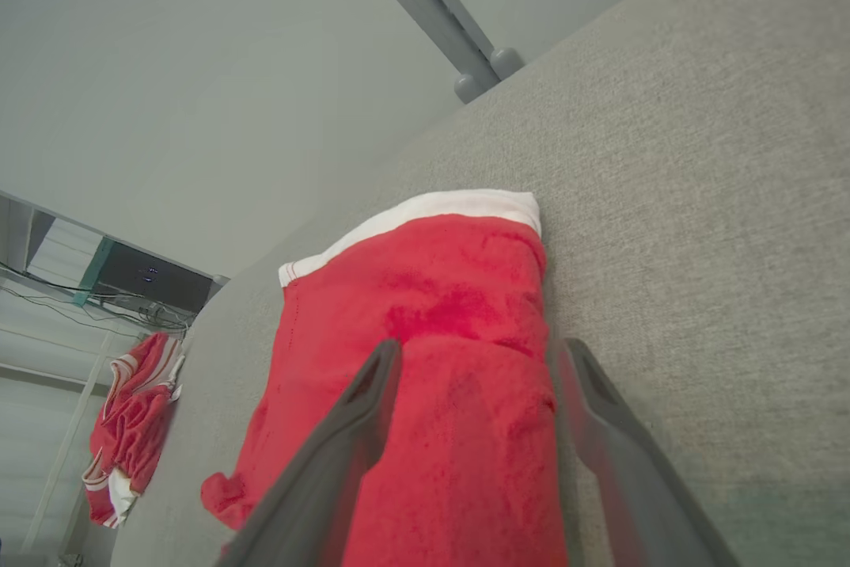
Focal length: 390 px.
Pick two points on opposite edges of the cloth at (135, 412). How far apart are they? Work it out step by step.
True size: about 24.4 cm
Endpoints: (104, 524), (158, 332)
Size in pixels = sqrt((158 - 104)^2 + (524 - 332)^2) = 199 px
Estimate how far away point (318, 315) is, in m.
0.191
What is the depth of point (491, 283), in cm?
14.0
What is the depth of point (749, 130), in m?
0.137
